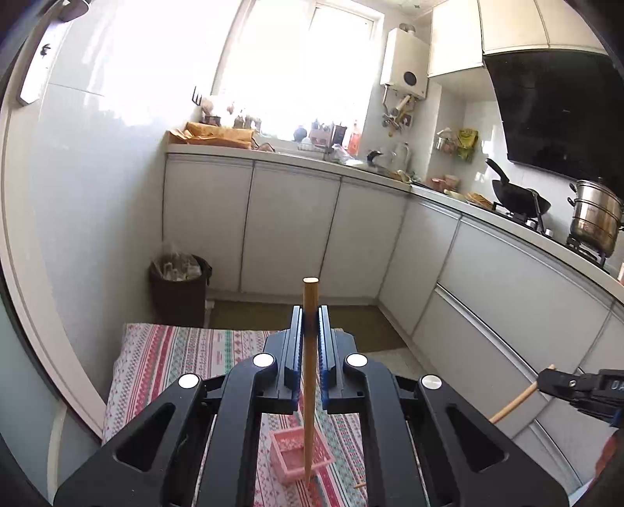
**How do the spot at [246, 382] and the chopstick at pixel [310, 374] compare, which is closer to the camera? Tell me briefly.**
The spot at [246, 382], I think.

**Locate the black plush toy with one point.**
I can't tell, because I don't see any black plush toy.

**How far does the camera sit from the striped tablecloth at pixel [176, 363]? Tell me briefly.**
Depth: 44.1 centimetres.

